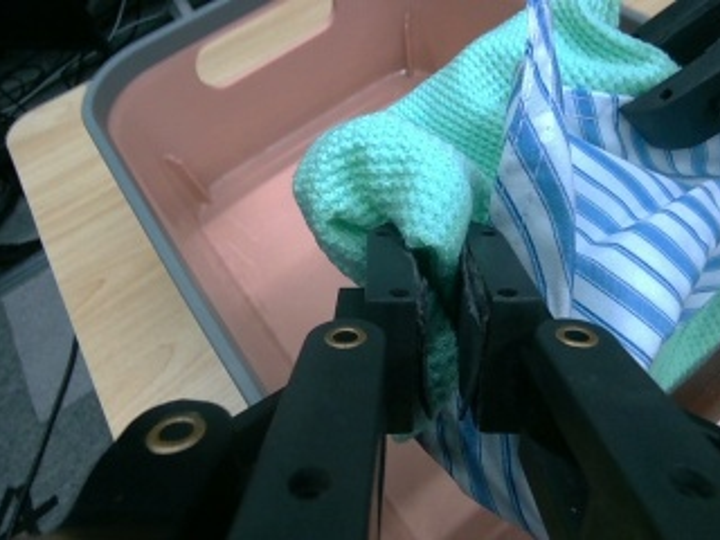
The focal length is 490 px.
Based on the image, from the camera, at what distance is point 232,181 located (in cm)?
29.4

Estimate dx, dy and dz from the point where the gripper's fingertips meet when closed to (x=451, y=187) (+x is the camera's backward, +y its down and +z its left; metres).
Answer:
(0.012, -0.019, 0.000)

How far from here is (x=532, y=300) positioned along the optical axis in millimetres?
78

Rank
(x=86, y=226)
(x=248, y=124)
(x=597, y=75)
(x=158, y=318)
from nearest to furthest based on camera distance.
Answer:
(x=597, y=75) < (x=158, y=318) < (x=248, y=124) < (x=86, y=226)

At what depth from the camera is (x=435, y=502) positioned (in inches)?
7.39

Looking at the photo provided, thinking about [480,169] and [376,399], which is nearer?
[376,399]

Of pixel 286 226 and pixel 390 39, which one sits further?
pixel 390 39

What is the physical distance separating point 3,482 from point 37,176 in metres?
0.909

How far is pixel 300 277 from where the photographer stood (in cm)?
25.2

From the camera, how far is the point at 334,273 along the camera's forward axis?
25.0 cm

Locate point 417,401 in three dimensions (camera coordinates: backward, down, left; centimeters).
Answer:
(-8.8, 2.4, -1.1)

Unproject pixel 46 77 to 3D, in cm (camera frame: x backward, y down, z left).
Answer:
(-154.6, -58.4, 94.8)

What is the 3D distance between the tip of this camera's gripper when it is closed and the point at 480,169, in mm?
30

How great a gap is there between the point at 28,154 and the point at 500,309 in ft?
1.246

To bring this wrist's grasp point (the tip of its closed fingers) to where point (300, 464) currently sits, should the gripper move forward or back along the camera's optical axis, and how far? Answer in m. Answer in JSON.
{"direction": "back", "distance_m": 0.057}

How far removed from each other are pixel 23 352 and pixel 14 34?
0.935 meters

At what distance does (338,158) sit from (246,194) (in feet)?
0.632

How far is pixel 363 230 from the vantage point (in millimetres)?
112

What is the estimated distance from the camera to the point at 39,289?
1.189 metres

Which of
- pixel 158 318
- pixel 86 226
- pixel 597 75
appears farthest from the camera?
pixel 86 226

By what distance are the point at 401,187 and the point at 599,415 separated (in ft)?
0.194

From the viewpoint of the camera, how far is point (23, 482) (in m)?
0.962

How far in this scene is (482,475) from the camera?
0.097 metres

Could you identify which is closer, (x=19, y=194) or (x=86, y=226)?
(x=86, y=226)

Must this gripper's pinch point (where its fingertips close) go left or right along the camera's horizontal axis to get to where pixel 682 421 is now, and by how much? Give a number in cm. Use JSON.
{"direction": "right", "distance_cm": 2.0}

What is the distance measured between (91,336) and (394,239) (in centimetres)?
22.2

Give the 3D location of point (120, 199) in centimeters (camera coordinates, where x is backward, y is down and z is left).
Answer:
(-31.1, -4.4, 14.6)
